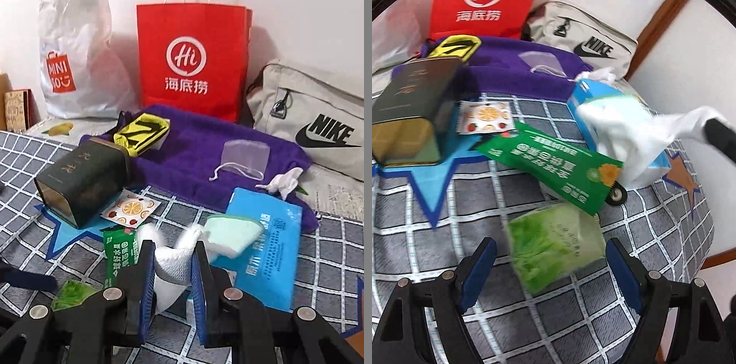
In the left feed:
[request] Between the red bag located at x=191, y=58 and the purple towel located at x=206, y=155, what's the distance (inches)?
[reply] ~8.2 inches
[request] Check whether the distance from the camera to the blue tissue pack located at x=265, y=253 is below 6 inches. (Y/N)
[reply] N
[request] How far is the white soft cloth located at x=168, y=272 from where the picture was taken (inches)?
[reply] 4.8 inches or so.
